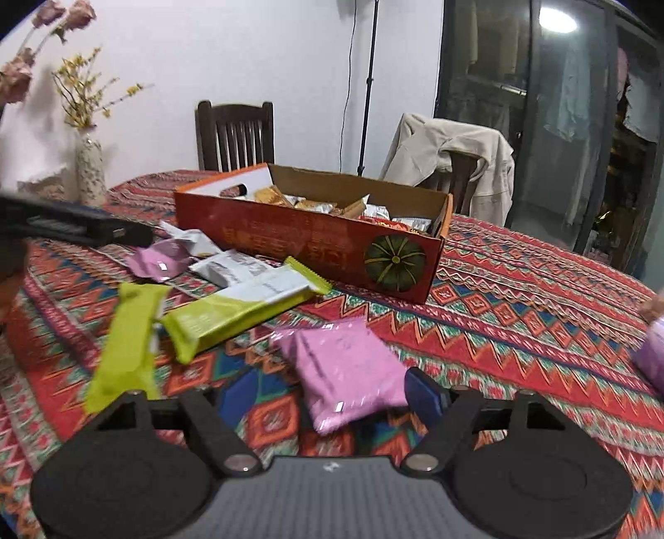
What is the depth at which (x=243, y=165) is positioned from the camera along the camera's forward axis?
1089 mm

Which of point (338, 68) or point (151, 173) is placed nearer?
point (151, 173)

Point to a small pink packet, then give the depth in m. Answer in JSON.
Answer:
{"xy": [160, 259], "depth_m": 0.287}

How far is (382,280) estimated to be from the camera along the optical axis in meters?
0.294

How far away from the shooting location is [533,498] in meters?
0.038

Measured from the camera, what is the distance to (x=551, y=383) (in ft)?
0.674

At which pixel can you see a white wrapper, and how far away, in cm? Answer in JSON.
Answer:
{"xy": [233, 268], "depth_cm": 29.5}

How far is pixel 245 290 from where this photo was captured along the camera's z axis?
0.249 m

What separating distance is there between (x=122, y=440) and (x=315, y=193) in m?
0.503

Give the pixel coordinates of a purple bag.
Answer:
(652,357)

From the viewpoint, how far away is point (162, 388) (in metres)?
0.180

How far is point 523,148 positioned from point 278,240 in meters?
1.899

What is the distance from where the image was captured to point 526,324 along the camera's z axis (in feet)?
0.899

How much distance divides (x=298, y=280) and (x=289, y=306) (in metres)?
0.025

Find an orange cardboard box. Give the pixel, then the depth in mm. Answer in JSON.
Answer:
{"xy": [316, 249], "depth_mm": 305}

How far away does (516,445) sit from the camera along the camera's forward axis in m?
0.055

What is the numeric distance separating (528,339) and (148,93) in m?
1.038

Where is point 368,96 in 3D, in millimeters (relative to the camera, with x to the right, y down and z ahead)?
(204, -1188, 1512)

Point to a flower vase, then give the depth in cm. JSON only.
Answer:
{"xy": [89, 166], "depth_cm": 46.3}

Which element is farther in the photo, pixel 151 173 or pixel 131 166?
pixel 151 173

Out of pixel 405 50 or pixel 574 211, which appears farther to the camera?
pixel 574 211

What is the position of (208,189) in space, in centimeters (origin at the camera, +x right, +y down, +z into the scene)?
(-17.7, -15.8, 39.5)
